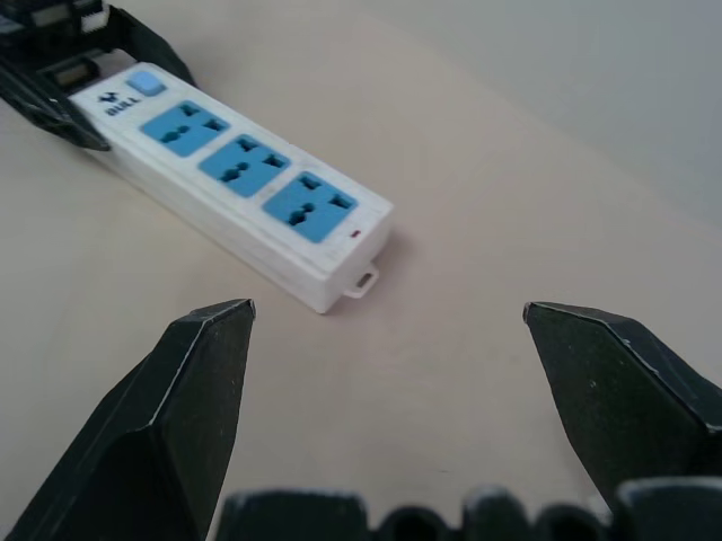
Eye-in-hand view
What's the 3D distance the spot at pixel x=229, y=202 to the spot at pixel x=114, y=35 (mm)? Around 151 mm
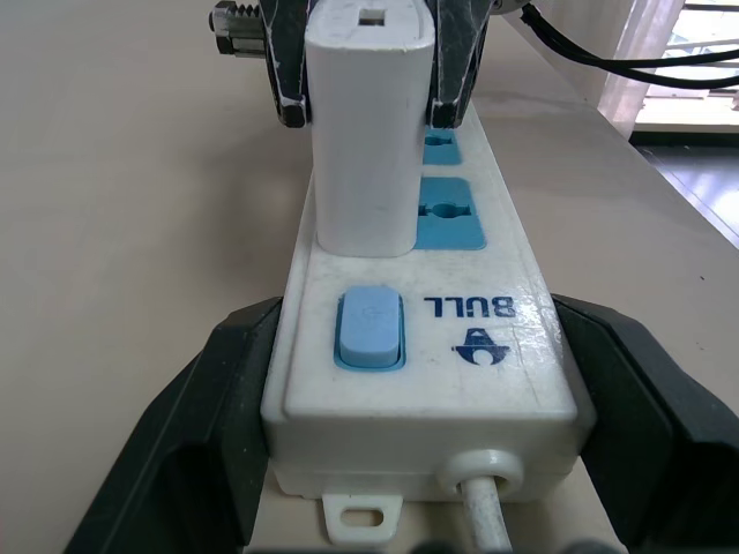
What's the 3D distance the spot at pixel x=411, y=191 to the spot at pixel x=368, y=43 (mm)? Around 31 mm
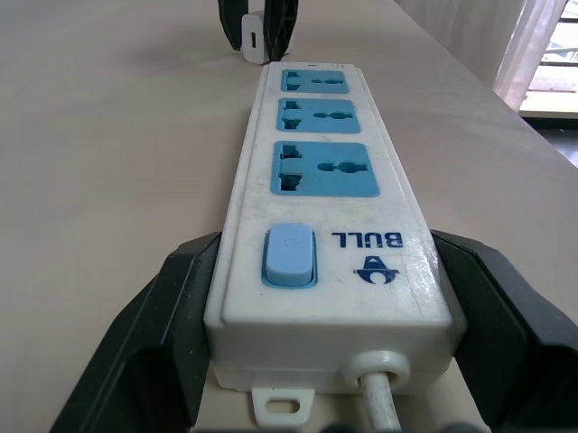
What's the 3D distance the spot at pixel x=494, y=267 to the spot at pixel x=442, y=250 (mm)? Around 17 mm
